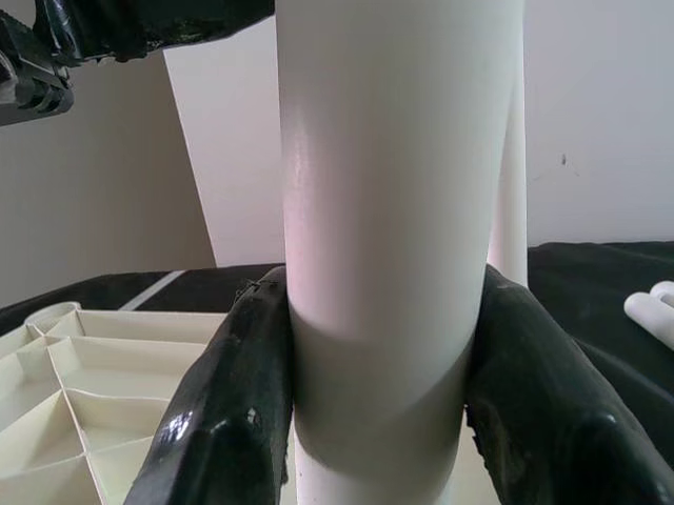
> Quick one: depth of the spot at x=363, y=463 (cm)? Roughly is fine. Return JSON.
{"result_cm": 7}
> What's the z-distance of the spot at x=415, y=356 from the camera (cm)? Roughly is fine. Return JSON.
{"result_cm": 7}
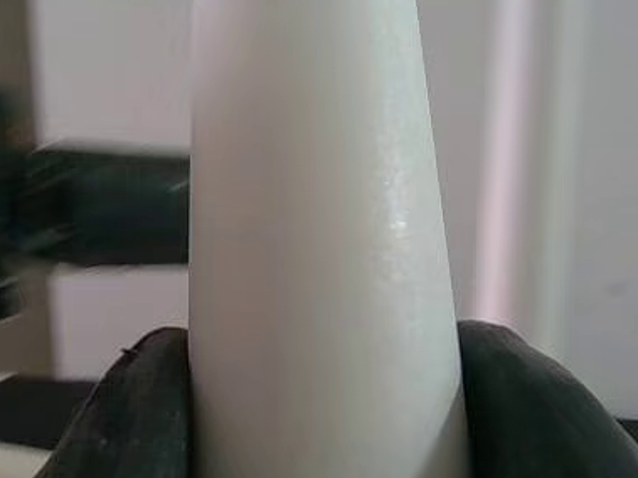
> Quick one: depth of the spot at x=322, y=268 (cm)? Roughly is fine. Return JSON.
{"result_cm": 7}
> What's the z-distance of the spot at x=211, y=335 from the camera (cm)? Roughly is fine. Return JSON.
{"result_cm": 8}
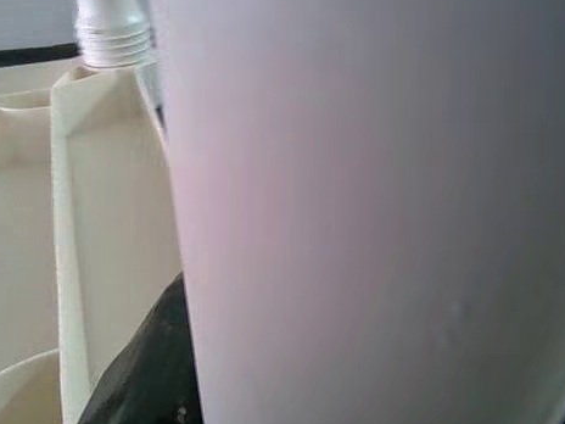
> Quick one: depth of the spot at x=138, y=89 (cm)? Roughly is fine. Return JSON.
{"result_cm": 31}
> What's the z-distance of the spot at x=485, y=42 from the camera (cm)? Roughly is fine. Return JSON.
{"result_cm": 4}
